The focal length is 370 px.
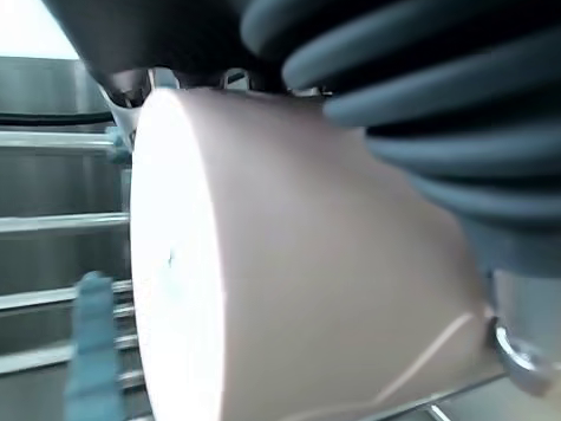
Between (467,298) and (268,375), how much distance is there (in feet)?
0.166

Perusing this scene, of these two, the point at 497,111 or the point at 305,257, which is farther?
the point at 305,257

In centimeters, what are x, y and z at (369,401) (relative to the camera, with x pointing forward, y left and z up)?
(8.6, -2.0, -4.4)

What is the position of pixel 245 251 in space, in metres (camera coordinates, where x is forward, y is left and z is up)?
(0.073, 0.007, -0.008)

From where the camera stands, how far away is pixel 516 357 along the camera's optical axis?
0.088 m

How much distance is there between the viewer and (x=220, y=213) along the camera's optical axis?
0.238 ft

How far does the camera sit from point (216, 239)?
0.071 metres

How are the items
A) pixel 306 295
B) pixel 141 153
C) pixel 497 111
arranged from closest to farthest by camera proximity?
pixel 497 111, pixel 306 295, pixel 141 153

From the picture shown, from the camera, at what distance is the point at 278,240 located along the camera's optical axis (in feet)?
0.247

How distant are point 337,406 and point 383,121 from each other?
6.2cm

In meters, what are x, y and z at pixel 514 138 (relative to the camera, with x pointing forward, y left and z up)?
(0.054, -0.034, 0.010)

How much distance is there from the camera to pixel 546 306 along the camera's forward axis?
0.077 m

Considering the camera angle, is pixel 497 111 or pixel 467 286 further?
pixel 467 286

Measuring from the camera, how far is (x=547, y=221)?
0.061 metres

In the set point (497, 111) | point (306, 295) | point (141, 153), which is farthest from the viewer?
point (141, 153)

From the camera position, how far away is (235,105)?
8.6 centimetres

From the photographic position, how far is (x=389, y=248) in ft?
0.276

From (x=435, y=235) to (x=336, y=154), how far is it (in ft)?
0.100

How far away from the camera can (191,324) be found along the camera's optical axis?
0.084 meters

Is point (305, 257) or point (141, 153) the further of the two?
point (141, 153)

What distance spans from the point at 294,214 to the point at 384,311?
1.17 inches

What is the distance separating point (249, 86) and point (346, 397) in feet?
0.288
